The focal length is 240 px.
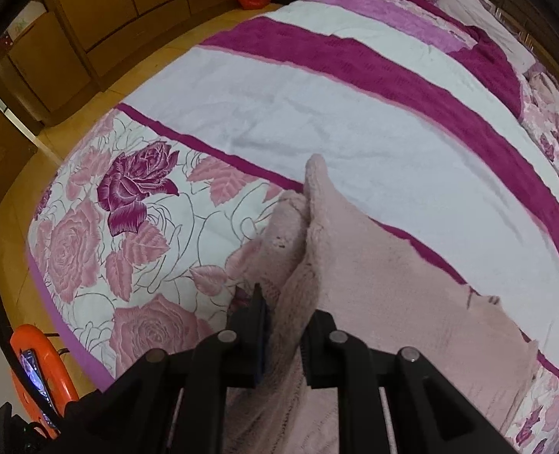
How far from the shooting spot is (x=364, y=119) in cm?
25.9

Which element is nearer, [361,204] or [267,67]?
[361,204]

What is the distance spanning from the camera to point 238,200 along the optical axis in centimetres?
21.9

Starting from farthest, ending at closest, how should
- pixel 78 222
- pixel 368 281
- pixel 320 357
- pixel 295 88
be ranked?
pixel 295 88 > pixel 78 222 > pixel 368 281 > pixel 320 357

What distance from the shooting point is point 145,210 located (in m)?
0.21

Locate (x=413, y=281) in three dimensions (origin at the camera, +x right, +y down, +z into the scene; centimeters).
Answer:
(11.6, 4.7, 17.6)

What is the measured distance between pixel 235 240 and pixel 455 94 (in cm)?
50.2

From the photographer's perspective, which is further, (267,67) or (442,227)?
(267,67)

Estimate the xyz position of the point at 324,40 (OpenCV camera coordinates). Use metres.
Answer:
(0.088, -0.360, 0.340)

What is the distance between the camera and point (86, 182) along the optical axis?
8.99 inches

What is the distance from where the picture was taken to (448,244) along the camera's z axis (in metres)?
0.21

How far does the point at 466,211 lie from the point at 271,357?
284 mm

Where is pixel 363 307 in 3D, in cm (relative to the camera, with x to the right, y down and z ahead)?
(6.5, 6.3, 16.8)

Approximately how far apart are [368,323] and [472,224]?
0.20 m

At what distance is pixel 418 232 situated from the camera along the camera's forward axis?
0.21m

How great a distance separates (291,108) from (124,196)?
8.76 inches

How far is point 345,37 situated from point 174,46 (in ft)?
4.38

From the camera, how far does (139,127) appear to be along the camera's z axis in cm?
25.7

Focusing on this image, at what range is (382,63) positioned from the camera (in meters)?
0.33

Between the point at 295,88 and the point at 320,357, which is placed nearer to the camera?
the point at 320,357

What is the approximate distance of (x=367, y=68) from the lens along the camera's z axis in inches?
12.21

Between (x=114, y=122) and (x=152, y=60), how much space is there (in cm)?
127.7

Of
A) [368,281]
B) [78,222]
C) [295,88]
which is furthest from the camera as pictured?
[295,88]
